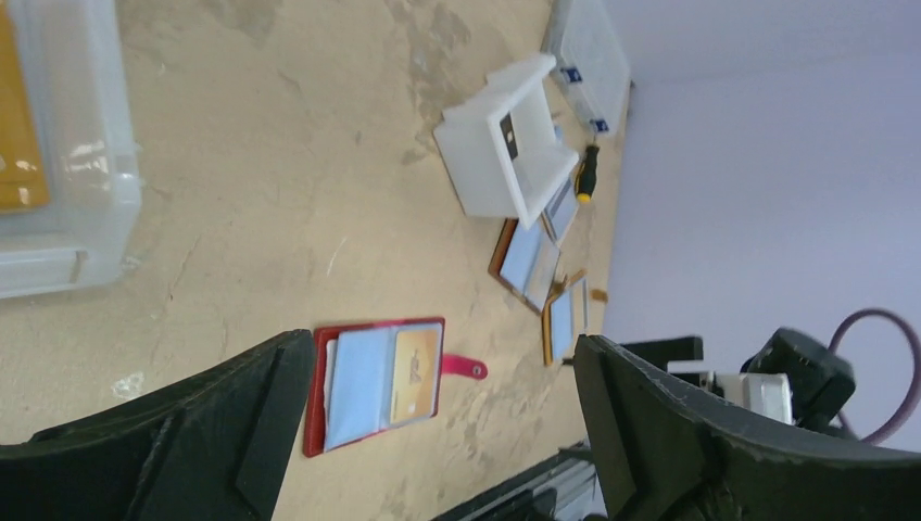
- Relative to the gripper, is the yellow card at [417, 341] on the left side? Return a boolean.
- true
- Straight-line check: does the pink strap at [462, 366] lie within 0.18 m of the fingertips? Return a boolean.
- false
